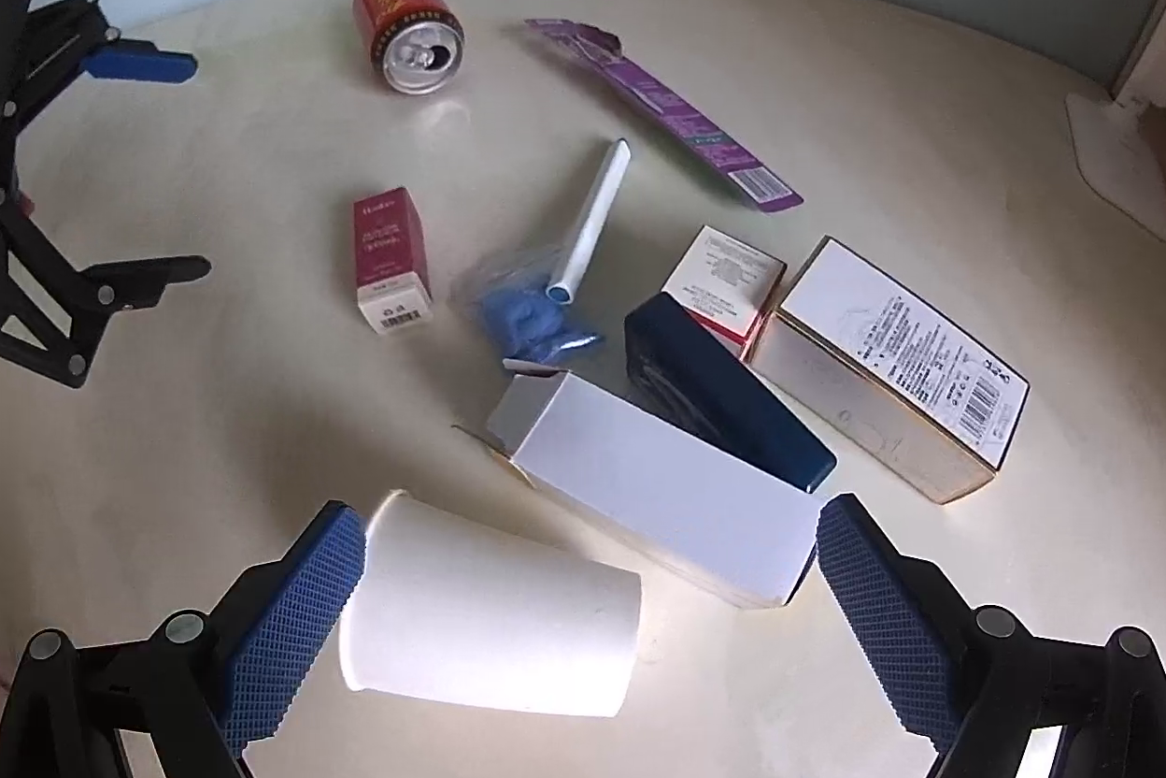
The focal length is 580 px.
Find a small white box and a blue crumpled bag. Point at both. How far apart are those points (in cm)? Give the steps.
Small white box: at (725, 277), depth ~ 22.5 cm
Blue crumpled bag: at (528, 312), depth ~ 24.6 cm
Offset in the image plane ~ 8.2 cm
Depth offset = 24.6 - 22.5 = 2.1 cm
Total distance = sqrt(offset in the image plane**2 + depth offset**2) = sqrt(8.2**2 + 2.1**2) = 8.5 cm
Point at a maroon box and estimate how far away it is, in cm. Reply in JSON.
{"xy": [389, 259], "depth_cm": 25.1}
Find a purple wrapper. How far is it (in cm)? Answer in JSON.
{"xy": [667, 112], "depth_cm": 31.0}
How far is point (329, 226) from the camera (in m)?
0.30
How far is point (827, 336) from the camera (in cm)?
20.2
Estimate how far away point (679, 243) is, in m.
0.28
